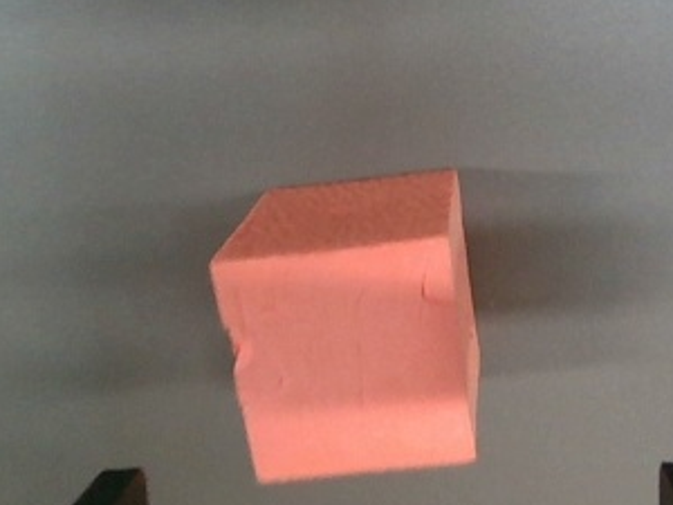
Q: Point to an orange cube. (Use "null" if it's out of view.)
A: (346,328)
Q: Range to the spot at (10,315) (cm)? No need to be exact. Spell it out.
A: Thirty-one centimetres
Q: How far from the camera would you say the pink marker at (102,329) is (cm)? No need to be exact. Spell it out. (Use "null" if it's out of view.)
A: null
